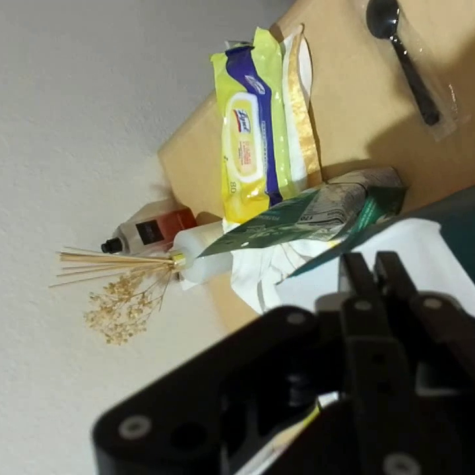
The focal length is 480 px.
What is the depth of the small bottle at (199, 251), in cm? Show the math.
Physical span ~ 7.8 cm
Endpoints: (192, 228), (209, 279)
Apparent span = sqrt((209 - 192)**2 + (279 - 228)**2) = 54 px
Distance from the camera = focal length * physical span / apparent span = 480 * 7.8 / 54 = 69.3 cm
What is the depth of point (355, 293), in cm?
13.8
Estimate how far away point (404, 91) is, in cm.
47.2
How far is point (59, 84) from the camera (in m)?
0.761
